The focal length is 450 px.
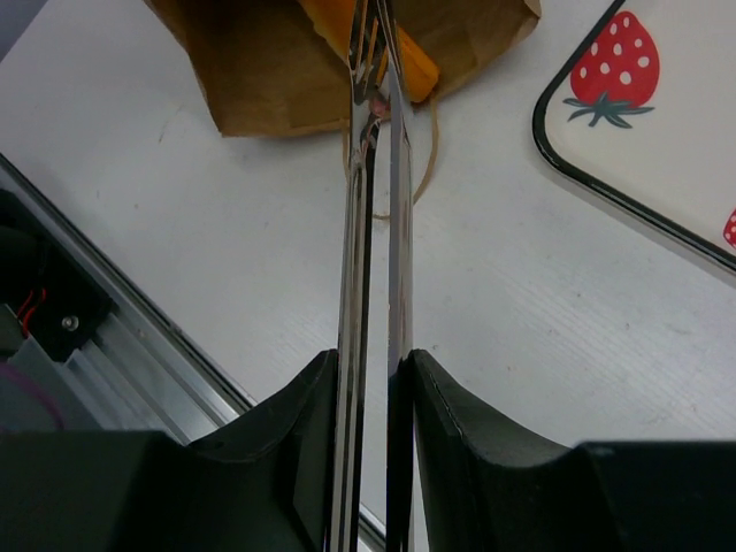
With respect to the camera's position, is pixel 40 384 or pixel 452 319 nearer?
pixel 452 319

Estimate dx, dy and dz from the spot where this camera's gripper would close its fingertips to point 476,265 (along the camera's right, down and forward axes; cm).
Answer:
(7.2, -3.1, 17.0)

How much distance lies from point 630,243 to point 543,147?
0.281ft

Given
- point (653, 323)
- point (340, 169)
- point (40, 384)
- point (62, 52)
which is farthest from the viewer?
point (62, 52)

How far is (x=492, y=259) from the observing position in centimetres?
31.7

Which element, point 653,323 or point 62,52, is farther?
point 62,52

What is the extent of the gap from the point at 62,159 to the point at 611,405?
0.534 meters

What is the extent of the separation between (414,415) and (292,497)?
2.96 inches

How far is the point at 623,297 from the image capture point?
290 mm

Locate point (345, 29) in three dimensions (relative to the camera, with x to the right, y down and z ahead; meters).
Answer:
(-0.023, -0.187, 0.331)

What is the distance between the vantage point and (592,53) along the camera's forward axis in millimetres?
316

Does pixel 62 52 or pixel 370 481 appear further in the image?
pixel 62 52

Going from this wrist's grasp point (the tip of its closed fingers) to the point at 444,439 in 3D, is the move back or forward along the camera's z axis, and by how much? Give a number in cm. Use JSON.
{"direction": "back", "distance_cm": 6.6}

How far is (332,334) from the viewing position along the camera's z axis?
33.7 centimetres

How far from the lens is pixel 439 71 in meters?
0.342

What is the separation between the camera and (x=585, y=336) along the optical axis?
11.47 inches

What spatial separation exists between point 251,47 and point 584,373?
37.4 centimetres

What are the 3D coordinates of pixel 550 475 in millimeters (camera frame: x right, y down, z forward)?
(16, 18, 42)

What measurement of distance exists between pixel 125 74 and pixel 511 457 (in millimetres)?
531

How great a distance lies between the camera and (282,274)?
358mm

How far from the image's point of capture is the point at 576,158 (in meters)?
0.313

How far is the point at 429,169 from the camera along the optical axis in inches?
13.51

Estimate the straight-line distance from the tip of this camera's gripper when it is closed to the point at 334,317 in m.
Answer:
0.192

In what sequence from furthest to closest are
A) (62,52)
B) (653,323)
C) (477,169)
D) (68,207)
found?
(62,52) > (68,207) > (477,169) > (653,323)

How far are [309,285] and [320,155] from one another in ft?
0.356

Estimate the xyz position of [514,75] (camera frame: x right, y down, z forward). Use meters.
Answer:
(0.104, -0.158, 0.341)

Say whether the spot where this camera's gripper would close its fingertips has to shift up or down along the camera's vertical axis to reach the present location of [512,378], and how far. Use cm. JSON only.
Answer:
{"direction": "down", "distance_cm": 4.5}
